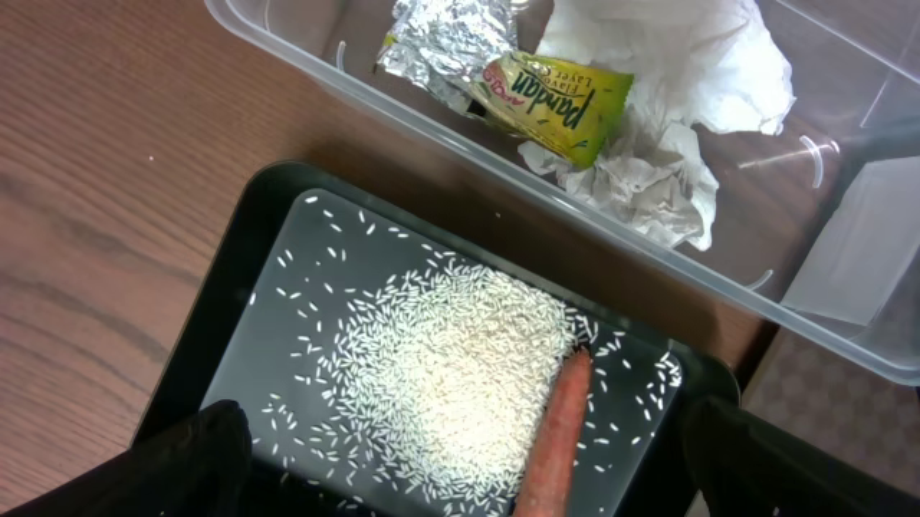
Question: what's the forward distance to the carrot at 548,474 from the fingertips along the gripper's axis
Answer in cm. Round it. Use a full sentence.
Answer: Looking down the gripper's axis, the fingertips are behind the carrot at 548,474 by 10 cm.

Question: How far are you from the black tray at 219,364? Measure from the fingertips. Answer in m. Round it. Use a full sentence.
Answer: The gap from the gripper tips to the black tray at 219,364 is around 0.22 m.

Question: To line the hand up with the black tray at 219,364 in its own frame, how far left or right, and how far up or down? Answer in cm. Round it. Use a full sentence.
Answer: The in-plane displacement from the gripper axis to the black tray at 219,364 amounts to 14 cm to the left and 10 cm down.

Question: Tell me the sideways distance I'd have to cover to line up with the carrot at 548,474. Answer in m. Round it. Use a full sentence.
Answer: In the left-right direction, the carrot at 548,474 is displaced from the claw by 0.05 m to the right.

